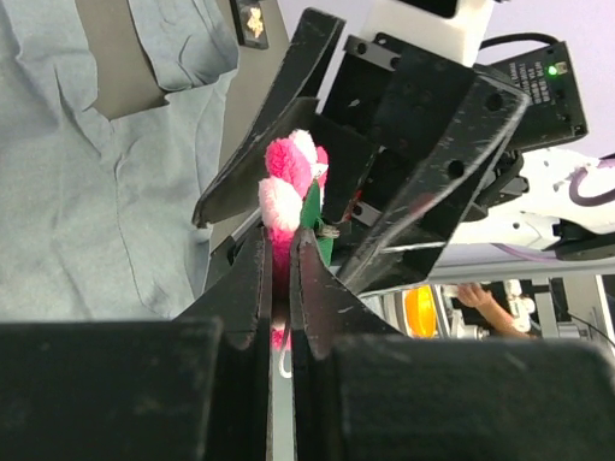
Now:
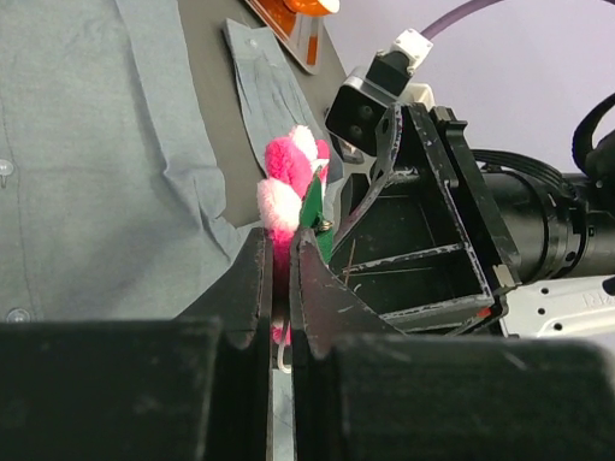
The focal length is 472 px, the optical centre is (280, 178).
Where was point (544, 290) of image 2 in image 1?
hidden
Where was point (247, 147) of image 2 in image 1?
[129, 28]
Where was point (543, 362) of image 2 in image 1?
on the gripper
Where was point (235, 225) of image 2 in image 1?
[109, 117]
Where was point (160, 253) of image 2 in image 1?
[9, 152]
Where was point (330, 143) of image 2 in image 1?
[231, 26]
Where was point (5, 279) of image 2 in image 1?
out of view
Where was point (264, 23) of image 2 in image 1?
out of view
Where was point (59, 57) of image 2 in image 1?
out of view
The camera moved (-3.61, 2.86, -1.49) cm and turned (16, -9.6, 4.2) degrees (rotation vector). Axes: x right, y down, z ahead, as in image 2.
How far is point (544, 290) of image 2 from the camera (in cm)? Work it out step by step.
Same point in image 1: hidden, so can't triangulate
Depth by eye ~ 47.0 cm
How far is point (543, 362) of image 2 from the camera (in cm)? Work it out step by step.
Same point in image 1: it moves with the camera, so can't triangulate
Depth by eye ~ 3.2 cm
